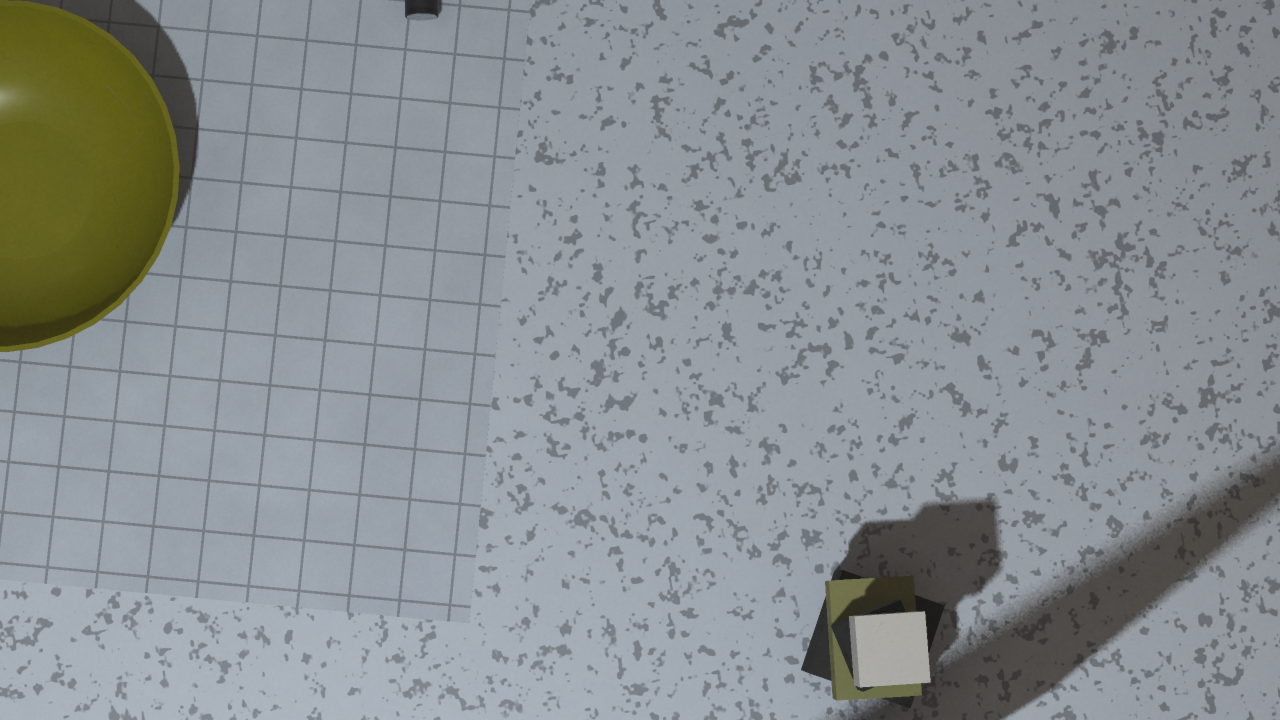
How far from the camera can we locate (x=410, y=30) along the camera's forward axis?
145.3 cm

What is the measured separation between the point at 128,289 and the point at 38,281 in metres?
0.077

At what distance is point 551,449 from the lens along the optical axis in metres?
1.432

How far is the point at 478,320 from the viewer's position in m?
1.438

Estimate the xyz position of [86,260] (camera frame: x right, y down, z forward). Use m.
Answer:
(-0.300, -0.054, 1.434)

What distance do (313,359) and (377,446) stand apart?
0.059m

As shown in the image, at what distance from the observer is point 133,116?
4.677 ft

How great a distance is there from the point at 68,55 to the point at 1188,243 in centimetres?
61.6

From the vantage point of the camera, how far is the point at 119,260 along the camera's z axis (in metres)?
1.422

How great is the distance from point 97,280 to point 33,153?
0.270 ft

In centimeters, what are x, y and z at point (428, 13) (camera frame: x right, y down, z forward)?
(-11.5, -18.8, 143.7)

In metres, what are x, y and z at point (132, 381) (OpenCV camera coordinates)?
(-0.275, 0.012, 1.435)

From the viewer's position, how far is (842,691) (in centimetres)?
133.7

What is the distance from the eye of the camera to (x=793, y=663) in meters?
1.422

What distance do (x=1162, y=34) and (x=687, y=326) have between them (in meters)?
0.308

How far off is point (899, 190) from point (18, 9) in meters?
0.483

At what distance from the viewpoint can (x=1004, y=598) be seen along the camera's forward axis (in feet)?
4.678

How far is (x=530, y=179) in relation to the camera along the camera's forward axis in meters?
1.446
